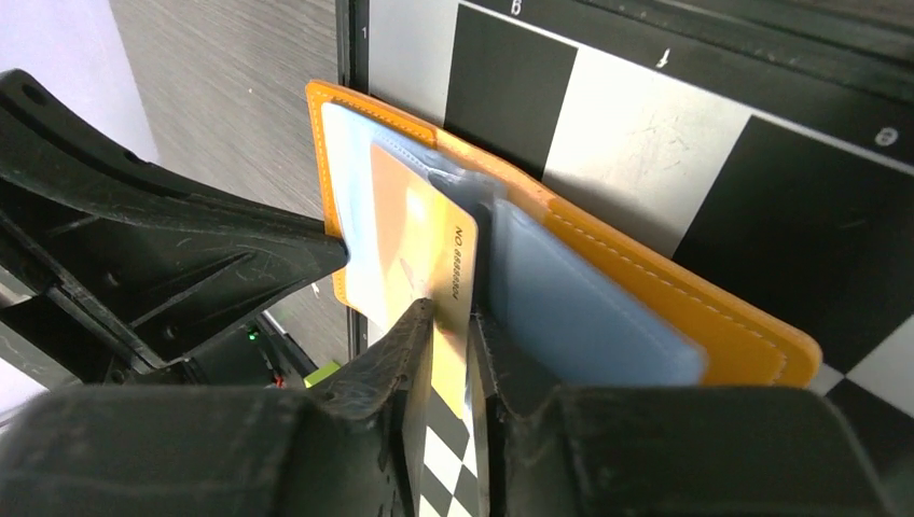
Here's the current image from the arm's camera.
<question>With x increasing to the right across the image, is the x-coordinate of the light blue card at [583, 303] greater than that of the cream card at [415, 238]?</question>
<answer>Yes.</answer>
<question>If a cloth is pulled across the picture starting from the left edge, which gets covered first: the light blue card at [583, 303] or the cream card at [415, 238]?</question>
<answer>The cream card.</answer>
